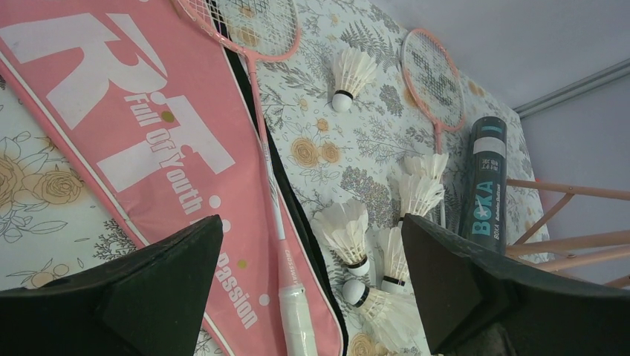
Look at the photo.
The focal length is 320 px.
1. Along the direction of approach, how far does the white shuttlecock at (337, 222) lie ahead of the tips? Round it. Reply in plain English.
The white shuttlecock at (337, 222) is 10 cm ahead.
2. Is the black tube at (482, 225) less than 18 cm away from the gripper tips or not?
no
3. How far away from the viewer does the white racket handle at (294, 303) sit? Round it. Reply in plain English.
Estimated at 28 cm.
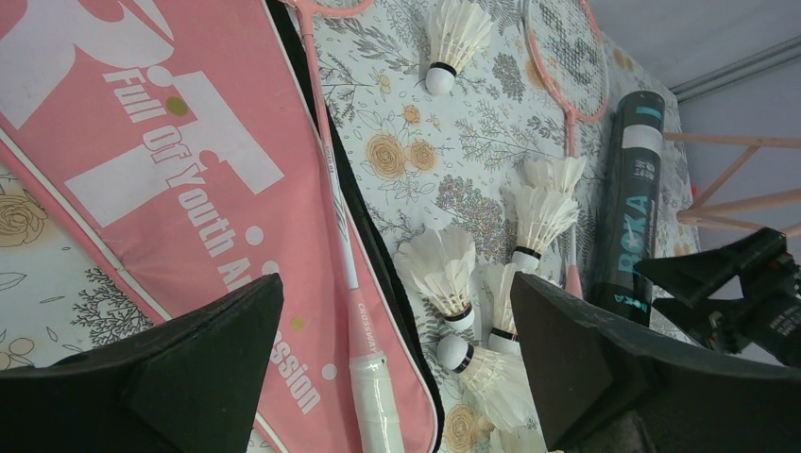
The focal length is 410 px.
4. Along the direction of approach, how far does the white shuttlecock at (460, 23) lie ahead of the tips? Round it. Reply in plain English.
The white shuttlecock at (460, 23) is 30 cm ahead.
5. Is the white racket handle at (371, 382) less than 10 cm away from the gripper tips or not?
no
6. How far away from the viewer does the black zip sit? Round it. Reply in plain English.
Estimated at 31 cm.
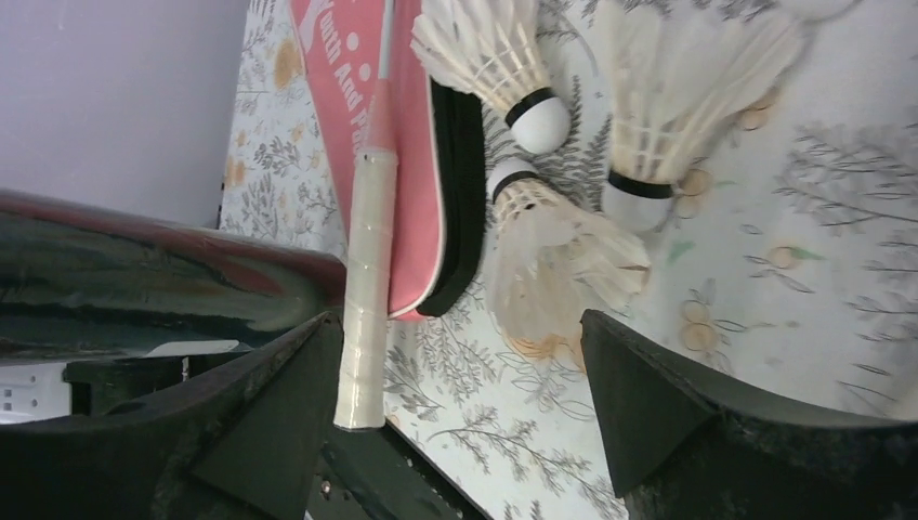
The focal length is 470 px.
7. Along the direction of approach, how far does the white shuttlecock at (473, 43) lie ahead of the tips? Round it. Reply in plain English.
The white shuttlecock at (473, 43) is 12 cm ahead.
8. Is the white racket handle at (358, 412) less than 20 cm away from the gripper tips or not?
yes
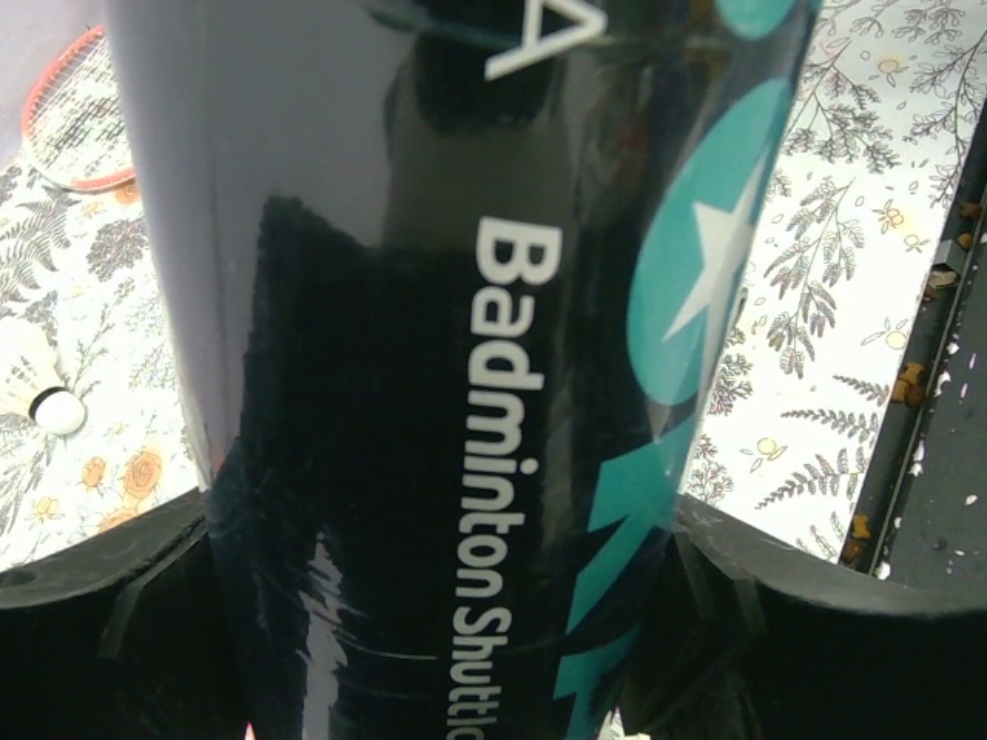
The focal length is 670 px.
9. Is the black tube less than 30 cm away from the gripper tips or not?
yes
